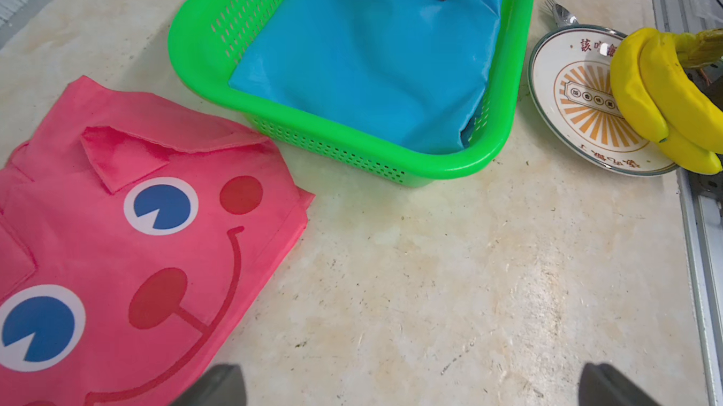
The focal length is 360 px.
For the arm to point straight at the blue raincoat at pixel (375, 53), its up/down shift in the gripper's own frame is 2.8 centimeters up.
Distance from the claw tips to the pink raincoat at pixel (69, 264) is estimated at 28.3 centimeters.
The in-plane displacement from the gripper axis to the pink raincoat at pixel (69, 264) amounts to 23.4 centimeters left and 8.4 centimeters down.
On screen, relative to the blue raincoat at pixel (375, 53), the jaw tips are lower.
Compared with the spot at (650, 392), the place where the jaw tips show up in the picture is higher.
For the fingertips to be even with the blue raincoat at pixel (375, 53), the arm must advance 26.7 centimeters.
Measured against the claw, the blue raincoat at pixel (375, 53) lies left.
